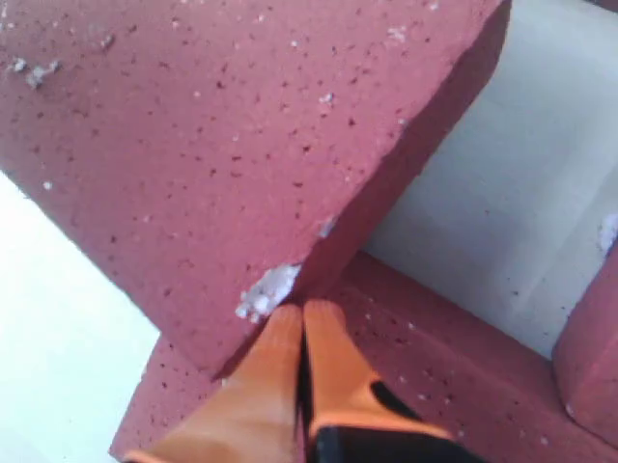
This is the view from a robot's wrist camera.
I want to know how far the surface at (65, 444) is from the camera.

27.0 cm

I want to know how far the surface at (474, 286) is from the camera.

18.8 cm

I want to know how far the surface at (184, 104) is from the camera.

13.3 cm

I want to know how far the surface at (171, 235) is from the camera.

13.0 cm

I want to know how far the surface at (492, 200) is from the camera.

18.2 cm

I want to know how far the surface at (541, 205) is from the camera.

17.7 cm

